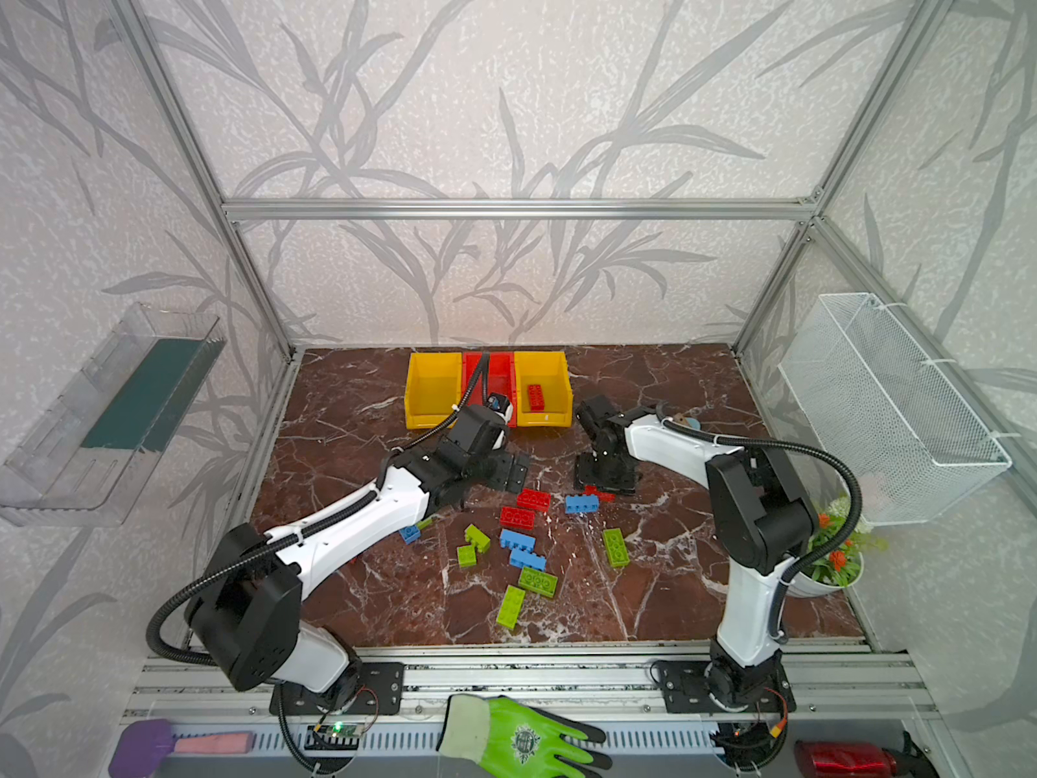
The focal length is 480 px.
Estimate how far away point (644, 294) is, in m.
1.157
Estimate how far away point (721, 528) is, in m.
0.555
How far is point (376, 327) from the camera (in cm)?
122.5
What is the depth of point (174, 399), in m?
0.658
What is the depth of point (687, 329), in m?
1.244
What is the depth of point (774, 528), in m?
0.519
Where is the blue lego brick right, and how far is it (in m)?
(584, 503), 0.935 m
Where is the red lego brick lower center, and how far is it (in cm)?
(522, 518), 91.8 cm
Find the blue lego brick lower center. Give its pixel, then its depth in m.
(524, 557), 0.863 m
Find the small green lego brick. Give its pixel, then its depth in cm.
(466, 556), 87.4 cm
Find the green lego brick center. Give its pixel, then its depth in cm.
(472, 535), 88.9 cm
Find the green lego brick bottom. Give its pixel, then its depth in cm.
(514, 598), 82.5 cm
